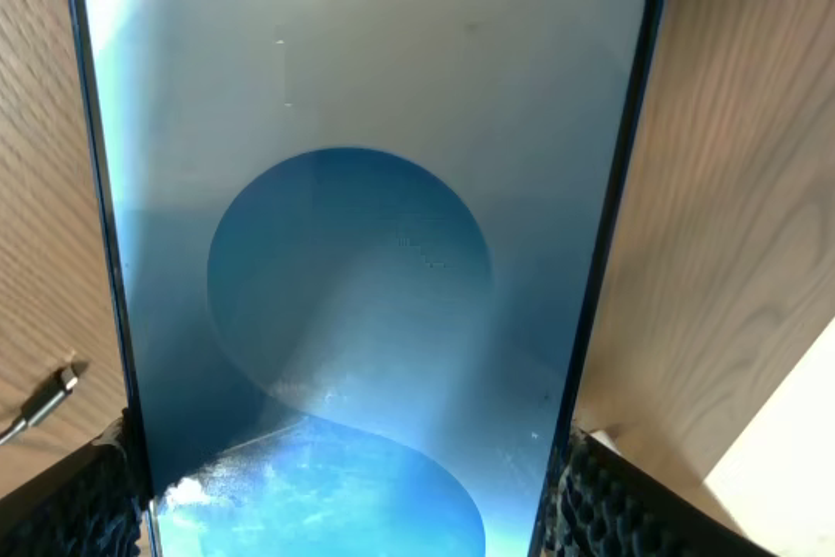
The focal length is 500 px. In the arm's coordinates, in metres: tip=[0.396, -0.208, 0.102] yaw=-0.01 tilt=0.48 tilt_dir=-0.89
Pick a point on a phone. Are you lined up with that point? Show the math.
Phone: at (362, 152)
Where the gripper would land: (345, 456)
Gap right in the image ≈ 0.008 m
Gap up in the image ≈ 0.054 m
Image right, in the arm's axes = (cos(yaw), sin(yaw)) = (cos(-0.01), sin(-0.01)) = (1.000, -0.010)
Image up, in the arm's axes = (-sin(yaw), cos(yaw)) = (0.010, 1.000)
Move = gap right × image right + gap up × image up = 0.008 × (1.000, -0.010) + 0.054 × (0.010, 1.000) = (0.009, 0.054) m
Goal = tip + move = (0.396, -0.208) + (0.009, 0.054) = (0.405, -0.154) m
Distance to move = √(0.009² + 0.054²) = 0.055 m
Lined up (within 0.02 m)? 0.055 ≥ 0.02, so no
